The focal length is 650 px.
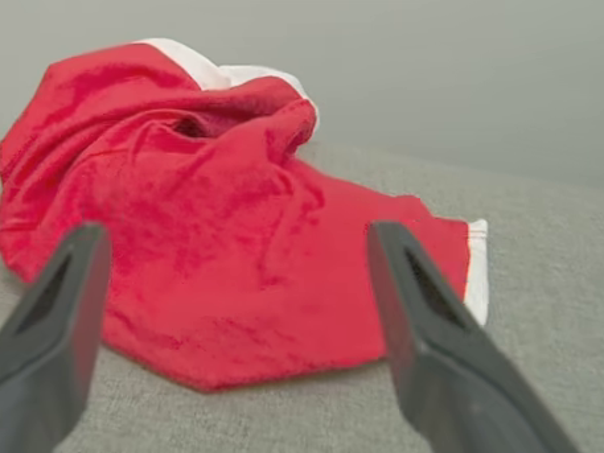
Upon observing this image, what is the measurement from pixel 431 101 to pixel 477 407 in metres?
0.69

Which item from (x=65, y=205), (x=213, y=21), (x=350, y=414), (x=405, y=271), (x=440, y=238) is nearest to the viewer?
(x=405, y=271)

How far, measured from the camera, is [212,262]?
26.0 cm

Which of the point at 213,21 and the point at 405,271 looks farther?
the point at 213,21

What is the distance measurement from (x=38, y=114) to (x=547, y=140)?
0.60m

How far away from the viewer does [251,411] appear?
222 millimetres

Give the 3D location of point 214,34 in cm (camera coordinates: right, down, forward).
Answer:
(-10.0, -21.9, 72.7)

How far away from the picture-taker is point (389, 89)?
0.73 m

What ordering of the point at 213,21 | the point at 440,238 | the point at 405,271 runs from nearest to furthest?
the point at 405,271 → the point at 440,238 → the point at 213,21

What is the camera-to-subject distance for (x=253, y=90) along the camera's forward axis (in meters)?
0.37

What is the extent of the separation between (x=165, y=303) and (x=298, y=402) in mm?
61

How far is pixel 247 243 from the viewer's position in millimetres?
264

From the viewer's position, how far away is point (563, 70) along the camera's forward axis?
0.69 meters

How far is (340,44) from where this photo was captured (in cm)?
71.2

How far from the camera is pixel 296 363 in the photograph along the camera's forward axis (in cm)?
22.8

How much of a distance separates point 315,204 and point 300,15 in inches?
18.91

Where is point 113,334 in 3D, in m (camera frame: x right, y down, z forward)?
(-0.070, 0.040, 0.236)

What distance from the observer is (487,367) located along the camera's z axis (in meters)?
0.08

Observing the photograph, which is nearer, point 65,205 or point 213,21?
point 65,205

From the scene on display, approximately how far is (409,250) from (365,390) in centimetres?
14.9

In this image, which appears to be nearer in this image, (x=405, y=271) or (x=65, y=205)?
(x=405, y=271)

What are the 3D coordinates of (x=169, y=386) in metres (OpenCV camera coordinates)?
(-0.047, 0.057, 0.228)

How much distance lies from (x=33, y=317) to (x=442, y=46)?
2.215 ft
